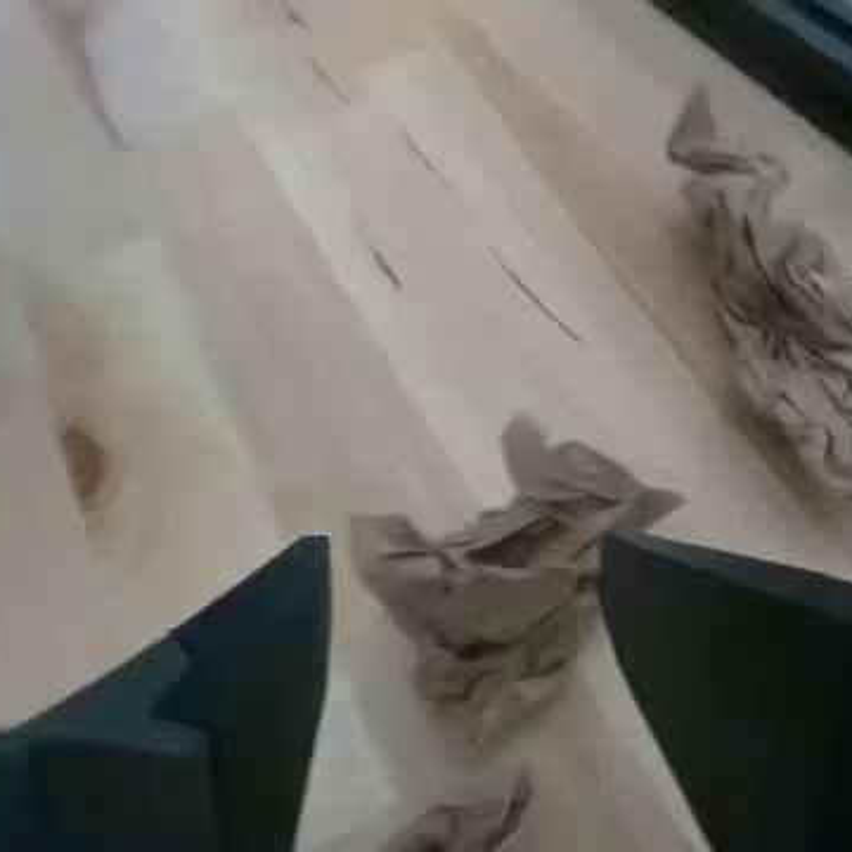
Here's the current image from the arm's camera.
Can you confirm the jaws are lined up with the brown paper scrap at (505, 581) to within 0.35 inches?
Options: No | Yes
No
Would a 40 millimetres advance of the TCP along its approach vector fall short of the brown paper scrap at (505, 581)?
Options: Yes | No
No
